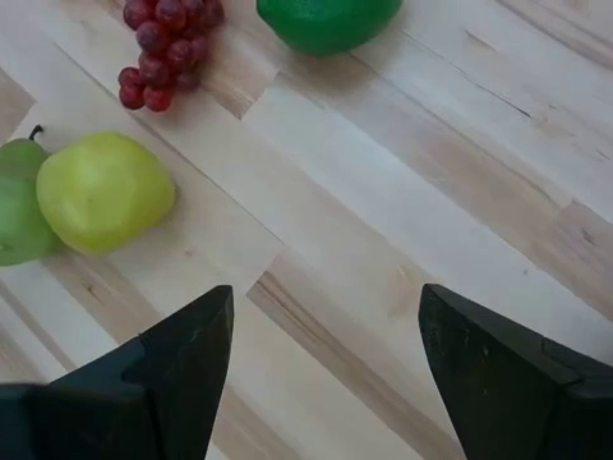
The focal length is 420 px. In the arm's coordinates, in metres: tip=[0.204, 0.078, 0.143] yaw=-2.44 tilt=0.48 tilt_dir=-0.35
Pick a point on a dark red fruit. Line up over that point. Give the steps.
Dark red fruit: at (152, 33)
Going straight down, the gripper lands at: (371, 277)
Error right in the image: about -0.125 m
Error up in the image: about 0.146 m
Image right, in the arm's axes = (cos(yaw), sin(yaw)) = (cos(-2.44), sin(-2.44)) = (-0.764, -0.645)
Image up, in the arm's axes = (-sin(yaw), cos(yaw)) = (0.645, -0.764)
Move = error right * image right + error up * image up = -0.125 * (-0.764, -0.645) + 0.146 * (0.645, -0.764) = (0.190, -0.031) m
Goal = tip + move = (0.204, 0.078) + (0.190, -0.031) = (0.394, 0.047) m
Distance to move = sqrt(0.190^2 + (-0.031)^2) = 0.193 m
Lined up already (within 0.02 m)? 0.193 >= 0.02, so no
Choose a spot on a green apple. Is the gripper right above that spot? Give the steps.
Green apple: at (104, 179)
Going straight down, the gripper lands at: (371, 277)
Error right in the image: about -0.145 m
Error up in the image: about 0.057 m
Image right, in the arm's axes = (cos(yaw), sin(yaw)) = (cos(-2.44), sin(-2.44)) = (-0.764, -0.645)
Image up, in the arm's axes = (-sin(yaw), cos(yaw)) = (0.645, -0.764)
Move = error right * image right + error up * image up = -0.145 * (-0.764, -0.645) + 0.057 * (0.645, -0.764) = (0.148, 0.050) m
Goal = tip + move = (0.204, 0.078) + (0.148, 0.050) = (0.352, 0.128) m
Distance to move = sqrt(0.148^2 + 0.050^2) = 0.156 m
Lined up (within 0.02 m)? 0.156 >= 0.02, so no
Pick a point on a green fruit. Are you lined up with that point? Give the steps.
Green fruit: at (323, 27)
Going straight down, the gripper lands at: (371, 277)
Error right in the image: about -0.022 m
Error up in the image: about 0.140 m
Image right, in the arm's axes = (cos(yaw), sin(yaw)) = (cos(-2.44), sin(-2.44)) = (-0.764, -0.645)
Image up, in the arm's axes = (-sin(yaw), cos(yaw)) = (0.645, -0.764)
Move = error right * image right + error up * image up = -0.022 * (-0.764, -0.645) + 0.140 * (0.645, -0.764) = (0.107, -0.093) m
Goal = tip + move = (0.204, 0.078) + (0.107, -0.093) = (0.311, -0.015) m
Distance to move = sqrt(0.107^2 + (-0.093)^2) = 0.142 m
Lined up (within 0.02 m)? 0.142 >= 0.02, so no
